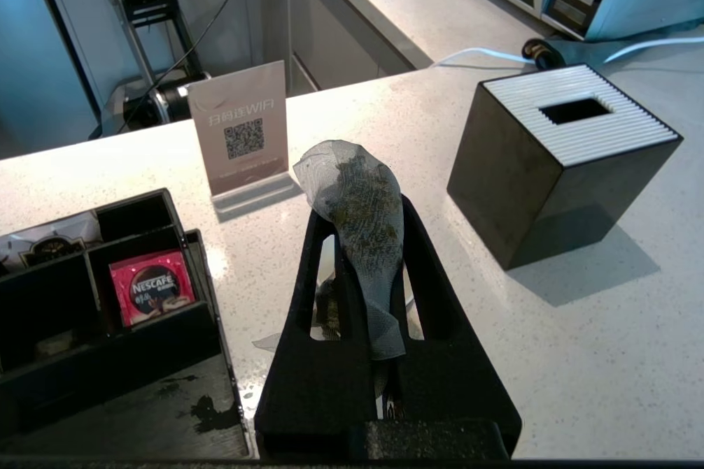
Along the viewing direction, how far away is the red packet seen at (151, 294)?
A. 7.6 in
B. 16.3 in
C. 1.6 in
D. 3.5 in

B

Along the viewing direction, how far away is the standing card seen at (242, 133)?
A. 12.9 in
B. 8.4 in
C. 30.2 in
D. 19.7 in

D

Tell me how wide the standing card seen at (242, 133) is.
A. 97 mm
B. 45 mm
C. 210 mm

A

